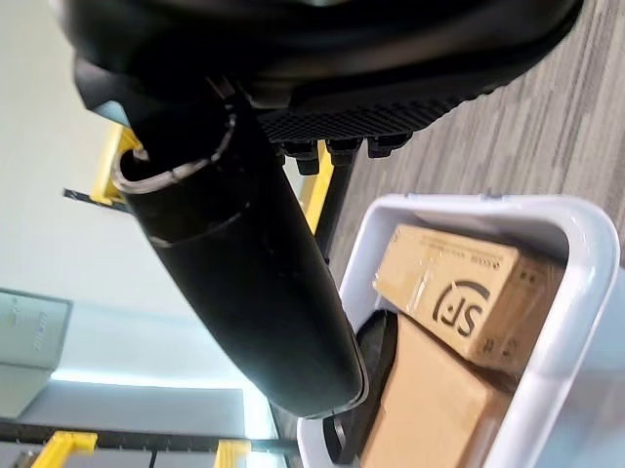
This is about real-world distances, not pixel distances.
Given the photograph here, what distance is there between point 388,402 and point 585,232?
1.293ft

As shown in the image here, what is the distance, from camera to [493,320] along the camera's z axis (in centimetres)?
33.0

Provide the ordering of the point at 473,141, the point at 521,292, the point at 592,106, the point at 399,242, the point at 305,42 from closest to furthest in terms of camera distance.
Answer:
the point at 305,42, the point at 521,292, the point at 399,242, the point at 592,106, the point at 473,141

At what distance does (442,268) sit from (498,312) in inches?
3.72

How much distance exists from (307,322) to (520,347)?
386mm

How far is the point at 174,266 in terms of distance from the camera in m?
0.06

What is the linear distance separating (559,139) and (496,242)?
605 mm

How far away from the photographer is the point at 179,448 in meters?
0.77

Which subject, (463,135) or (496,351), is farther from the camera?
(463,135)

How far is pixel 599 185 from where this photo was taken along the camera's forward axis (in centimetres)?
63.5

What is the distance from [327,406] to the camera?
0.265 ft

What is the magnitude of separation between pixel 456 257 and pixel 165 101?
16.15 inches

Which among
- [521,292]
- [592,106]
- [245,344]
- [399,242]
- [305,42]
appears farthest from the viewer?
[592,106]

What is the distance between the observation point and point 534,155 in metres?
0.79

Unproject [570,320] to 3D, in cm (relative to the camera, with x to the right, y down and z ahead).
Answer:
(19.8, 5.9, 22.1)

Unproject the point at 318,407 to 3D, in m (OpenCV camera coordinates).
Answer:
(0.002, 0.045, 0.080)

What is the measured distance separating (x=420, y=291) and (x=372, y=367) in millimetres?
180

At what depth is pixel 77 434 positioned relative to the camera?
0.73 metres

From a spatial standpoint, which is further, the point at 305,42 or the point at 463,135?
the point at 463,135

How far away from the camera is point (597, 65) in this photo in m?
0.70

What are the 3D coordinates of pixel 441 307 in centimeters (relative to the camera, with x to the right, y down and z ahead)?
(17.4, 8.5, 38.8)

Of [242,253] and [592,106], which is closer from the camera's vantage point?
[242,253]

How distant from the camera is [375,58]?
0.149ft
